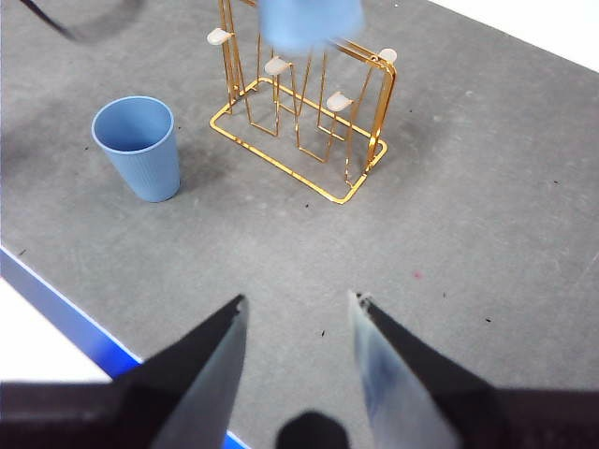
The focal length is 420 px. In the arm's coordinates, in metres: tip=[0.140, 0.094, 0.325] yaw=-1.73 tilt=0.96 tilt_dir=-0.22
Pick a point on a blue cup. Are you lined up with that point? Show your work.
Blue cup: pixel (134, 126)
Where the gripper would land if lowered straight down: (271, 437)
Error right in the image ≈ -0.179 m
Error up in the image ≈ 0.312 m
Image right, in the arm's axes = (cos(yaw), sin(yaw)) = (cos(-1.73), sin(-1.73)) = (-0.159, -0.987)
Image up, in the arm's axes = (-sin(yaw), cos(yaw)) = (0.987, -0.159)
Move = error right · image right + error up · image up = -0.179 · (-0.159, -0.987) + 0.312 · (0.987, -0.159) = (0.336, 0.127) m
Goal = tip + move = (0.140, 0.094) + (0.336, 0.127) = (0.476, 0.221) m
Distance to move = √(0.336² + 0.127²) = 0.359 m
Lined up (within 0.02 m)? 0.359 ≥ 0.02, so no
